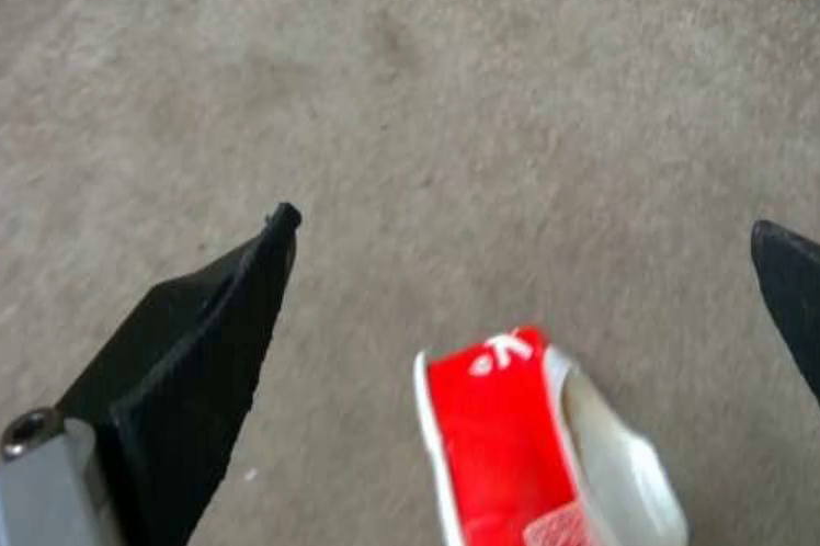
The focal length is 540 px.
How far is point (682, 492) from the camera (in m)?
0.228
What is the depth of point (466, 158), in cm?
30.9
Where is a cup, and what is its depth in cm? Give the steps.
Position in the image: (517, 467)
Endpoints: (436, 490), (653, 445)
Apparent span = sqrt((653 - 436)^2 + (490 - 445)^2) = 222 px
Actual span: about 8.8 cm
Distance from the camera = focal length * actual span / apparent span = 540 * 8.8 / 222 = 21.4 cm
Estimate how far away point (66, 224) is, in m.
0.303
